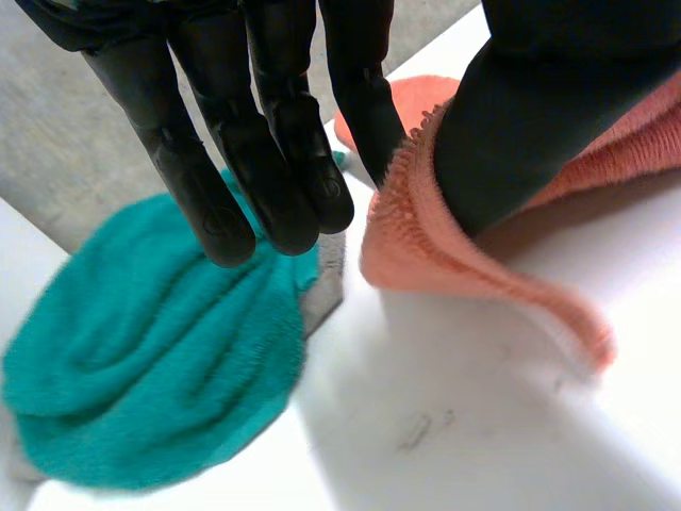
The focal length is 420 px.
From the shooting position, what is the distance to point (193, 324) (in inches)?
10.07

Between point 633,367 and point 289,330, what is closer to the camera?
point 633,367

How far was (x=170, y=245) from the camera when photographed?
0.291 m

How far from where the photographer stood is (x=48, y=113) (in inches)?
21.96

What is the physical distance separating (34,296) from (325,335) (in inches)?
16.60

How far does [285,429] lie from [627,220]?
18.0cm

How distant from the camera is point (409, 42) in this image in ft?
2.238

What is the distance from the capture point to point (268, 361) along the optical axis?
233mm

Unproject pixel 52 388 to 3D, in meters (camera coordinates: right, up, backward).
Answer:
(-0.185, -0.082, -0.264)

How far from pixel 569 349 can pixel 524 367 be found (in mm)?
17

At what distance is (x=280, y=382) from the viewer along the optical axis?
225 mm

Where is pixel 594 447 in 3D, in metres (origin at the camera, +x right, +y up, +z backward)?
(0.076, -0.057, -0.124)

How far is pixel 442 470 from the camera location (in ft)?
0.472

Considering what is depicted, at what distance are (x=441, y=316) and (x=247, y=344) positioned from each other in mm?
111

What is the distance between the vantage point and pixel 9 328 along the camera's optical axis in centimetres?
41.4

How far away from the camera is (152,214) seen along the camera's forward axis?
1.082ft

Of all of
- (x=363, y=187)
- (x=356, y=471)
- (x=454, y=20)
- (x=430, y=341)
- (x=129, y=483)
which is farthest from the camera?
(x=454, y=20)

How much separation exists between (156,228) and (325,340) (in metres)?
0.169

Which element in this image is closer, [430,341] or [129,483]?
[430,341]

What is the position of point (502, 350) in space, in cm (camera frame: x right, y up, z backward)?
(6.4, -3.6, -16.5)

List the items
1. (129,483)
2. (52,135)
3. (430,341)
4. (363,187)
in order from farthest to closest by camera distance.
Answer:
(52,135) → (363,187) → (129,483) → (430,341)

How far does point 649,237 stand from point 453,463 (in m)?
0.117

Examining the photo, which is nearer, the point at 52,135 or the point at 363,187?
the point at 363,187
